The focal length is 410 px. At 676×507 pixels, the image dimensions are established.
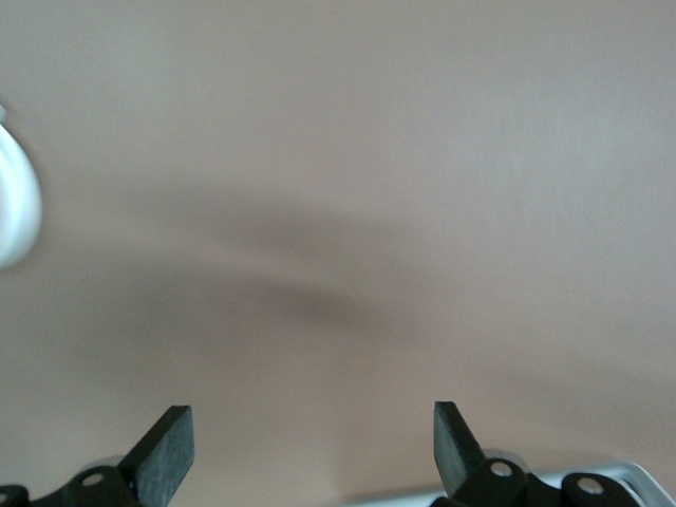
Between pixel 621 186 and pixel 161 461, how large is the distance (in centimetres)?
35.7

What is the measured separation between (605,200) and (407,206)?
156 millimetres

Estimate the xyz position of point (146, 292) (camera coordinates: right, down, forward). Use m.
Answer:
(-0.189, 0.033, 0.395)

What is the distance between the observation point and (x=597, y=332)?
34.4cm

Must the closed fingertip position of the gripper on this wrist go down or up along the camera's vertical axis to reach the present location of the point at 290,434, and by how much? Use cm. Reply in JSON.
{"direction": "down", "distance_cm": 11.4}

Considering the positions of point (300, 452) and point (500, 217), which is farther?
point (300, 452)

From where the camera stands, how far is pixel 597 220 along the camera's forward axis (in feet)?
1.07

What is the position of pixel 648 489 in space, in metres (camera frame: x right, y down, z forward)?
(0.248, 0.187, 0.329)

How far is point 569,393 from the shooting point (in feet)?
1.18

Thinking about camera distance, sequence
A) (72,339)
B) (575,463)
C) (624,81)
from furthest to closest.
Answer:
(72,339)
(575,463)
(624,81)

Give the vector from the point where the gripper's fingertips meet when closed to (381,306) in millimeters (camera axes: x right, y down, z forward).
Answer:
(46, -19, 202)

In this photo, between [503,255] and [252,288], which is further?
[252,288]

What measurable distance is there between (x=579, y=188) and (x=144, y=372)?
0.44m

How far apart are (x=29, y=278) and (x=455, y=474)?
457mm

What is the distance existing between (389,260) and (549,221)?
0.13 metres

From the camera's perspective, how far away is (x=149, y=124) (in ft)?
1.18

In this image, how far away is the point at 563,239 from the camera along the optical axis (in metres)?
0.33

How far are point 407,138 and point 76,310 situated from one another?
363mm

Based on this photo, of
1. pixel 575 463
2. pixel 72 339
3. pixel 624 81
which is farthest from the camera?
pixel 72 339

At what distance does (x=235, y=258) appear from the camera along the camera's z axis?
14.78 inches

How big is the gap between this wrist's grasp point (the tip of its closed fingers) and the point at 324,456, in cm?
27.8

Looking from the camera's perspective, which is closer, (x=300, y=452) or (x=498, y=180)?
(x=498, y=180)

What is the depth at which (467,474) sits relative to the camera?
11.0 cm

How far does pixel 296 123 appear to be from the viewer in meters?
0.34

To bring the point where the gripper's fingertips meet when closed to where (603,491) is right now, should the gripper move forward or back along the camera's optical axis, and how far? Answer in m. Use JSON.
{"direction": "back", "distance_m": 0.073}

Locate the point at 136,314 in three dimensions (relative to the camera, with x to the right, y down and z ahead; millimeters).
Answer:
(-202, 55, 402)

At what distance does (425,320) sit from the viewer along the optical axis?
1.191 ft
